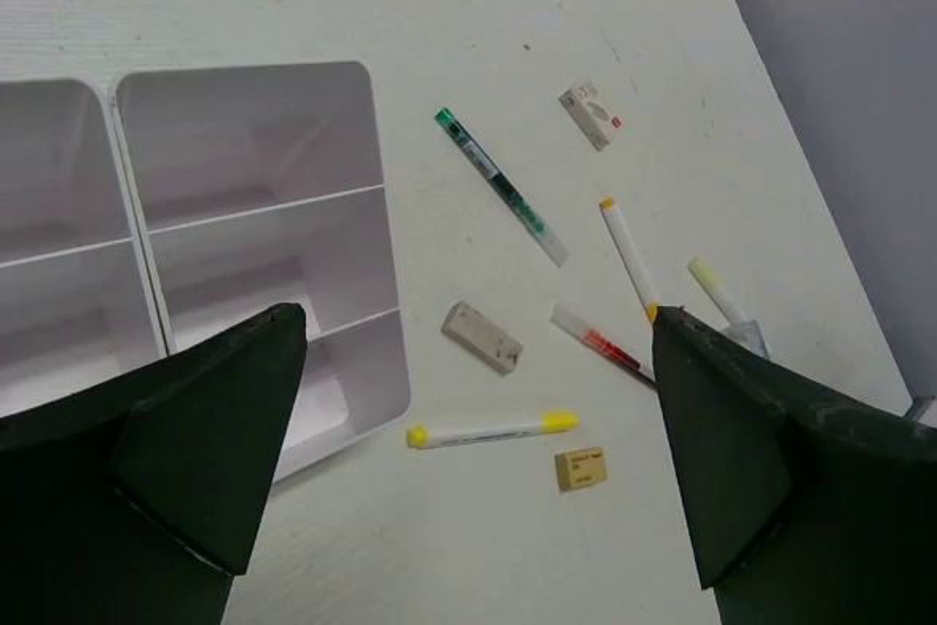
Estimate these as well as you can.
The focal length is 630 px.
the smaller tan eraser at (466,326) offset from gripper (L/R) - 0.6 in left
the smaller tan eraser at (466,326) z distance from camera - 15.4 in
